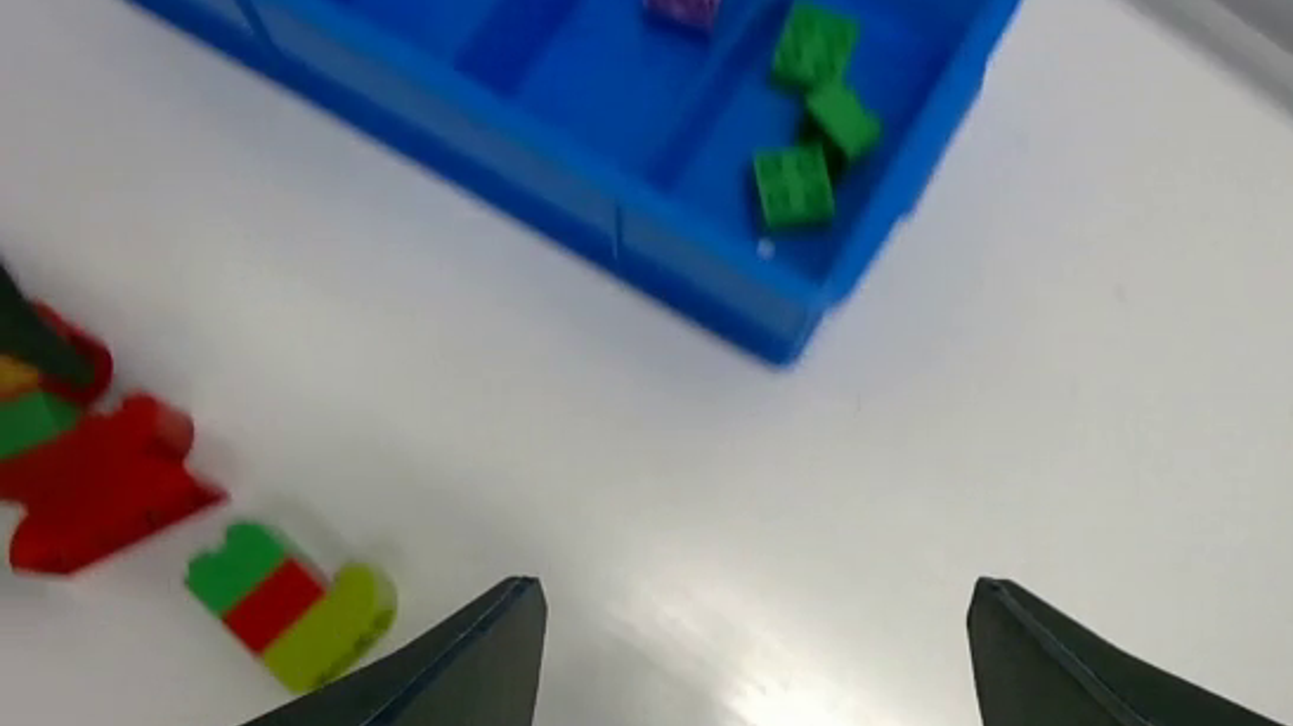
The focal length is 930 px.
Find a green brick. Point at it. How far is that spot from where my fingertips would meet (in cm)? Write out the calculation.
Where the fingertips would meet: at (756, 596), depth ≈ 14.9 cm
Green brick: at (816, 46), depth ≈ 41.0 cm
Ahead = object depth − fingertip depth = 41.0 − 14.9 = 26.1 cm
Right of the fingertips ≈ 2.2 cm
Down from the fingertips ≈ -20.5 cm
Straight-line distance = √(ahead² + right² + down²) = √(26.1² + 2.2² + (-20.5)²) = 33.3 cm
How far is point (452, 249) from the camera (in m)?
0.392
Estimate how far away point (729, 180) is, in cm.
41.2
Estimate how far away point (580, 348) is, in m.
0.391
